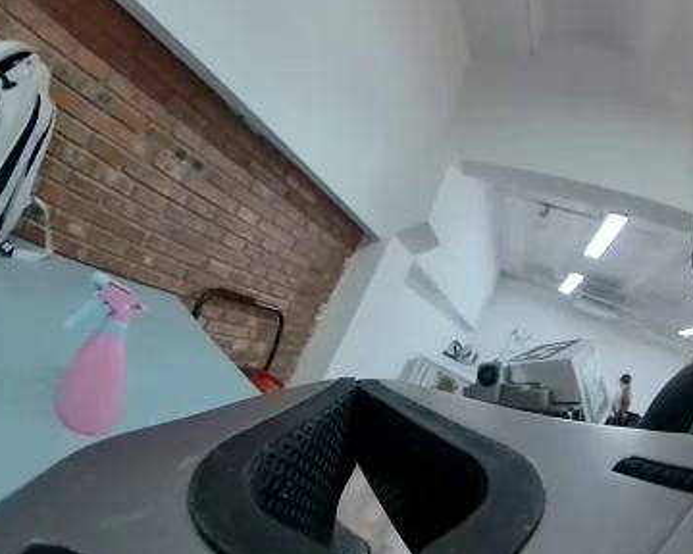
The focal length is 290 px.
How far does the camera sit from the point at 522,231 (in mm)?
4058

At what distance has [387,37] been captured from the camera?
109.3 cm

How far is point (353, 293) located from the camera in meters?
1.686

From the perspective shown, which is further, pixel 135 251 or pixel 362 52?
pixel 362 52

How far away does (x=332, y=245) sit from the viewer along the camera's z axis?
5.170ft

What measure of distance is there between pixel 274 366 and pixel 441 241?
128.8 centimetres

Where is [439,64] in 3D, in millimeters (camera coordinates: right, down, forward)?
(601, -1340, 1502)

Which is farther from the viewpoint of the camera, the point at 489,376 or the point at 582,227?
the point at 582,227

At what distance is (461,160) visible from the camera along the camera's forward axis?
168.6 cm

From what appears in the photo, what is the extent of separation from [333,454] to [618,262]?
5.338 m

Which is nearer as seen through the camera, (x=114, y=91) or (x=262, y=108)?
(x=114, y=91)

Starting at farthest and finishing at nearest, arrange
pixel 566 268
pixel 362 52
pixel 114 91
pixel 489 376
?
pixel 566 268
pixel 362 52
pixel 114 91
pixel 489 376

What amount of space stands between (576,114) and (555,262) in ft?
13.147

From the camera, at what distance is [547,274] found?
16.975ft

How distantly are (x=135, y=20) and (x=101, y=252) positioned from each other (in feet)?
2.257

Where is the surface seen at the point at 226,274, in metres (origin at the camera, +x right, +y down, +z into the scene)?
(-0.483, -0.005, 1.122)

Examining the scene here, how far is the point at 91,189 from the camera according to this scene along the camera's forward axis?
2.103 ft

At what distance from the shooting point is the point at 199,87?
74.8cm

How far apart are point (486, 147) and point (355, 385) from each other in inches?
76.17

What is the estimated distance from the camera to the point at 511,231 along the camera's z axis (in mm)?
4242

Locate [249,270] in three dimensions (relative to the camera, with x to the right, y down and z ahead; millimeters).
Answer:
(-413, -24, 1203)

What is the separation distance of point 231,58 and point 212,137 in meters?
0.277

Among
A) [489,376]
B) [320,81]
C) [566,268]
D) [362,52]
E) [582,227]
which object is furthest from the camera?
[566,268]
